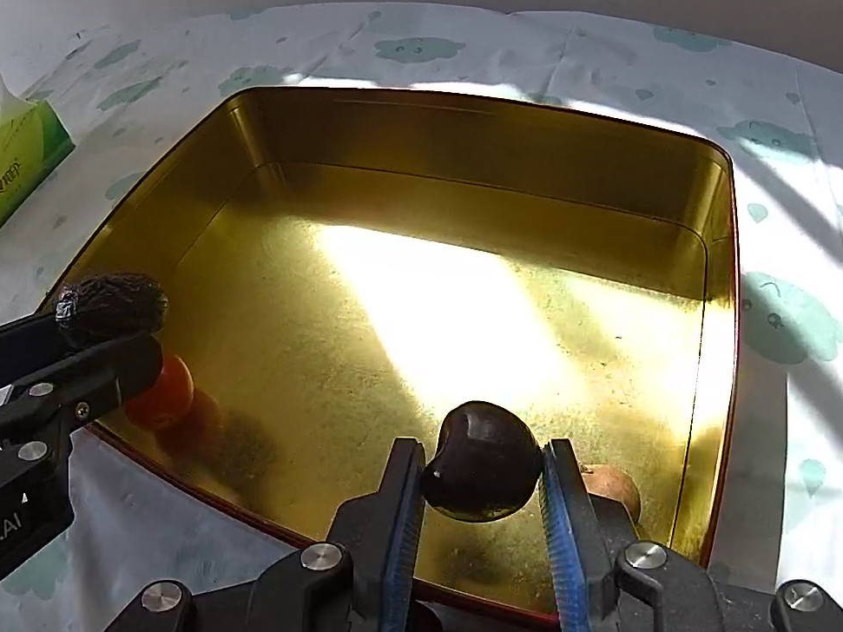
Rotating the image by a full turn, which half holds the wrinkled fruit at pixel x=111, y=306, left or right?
left

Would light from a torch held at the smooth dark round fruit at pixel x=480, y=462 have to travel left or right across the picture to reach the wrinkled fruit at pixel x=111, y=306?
left

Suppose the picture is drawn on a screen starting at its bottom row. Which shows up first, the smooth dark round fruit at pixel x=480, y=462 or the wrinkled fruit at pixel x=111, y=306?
the smooth dark round fruit

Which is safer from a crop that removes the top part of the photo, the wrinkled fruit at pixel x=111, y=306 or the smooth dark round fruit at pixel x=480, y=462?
the smooth dark round fruit

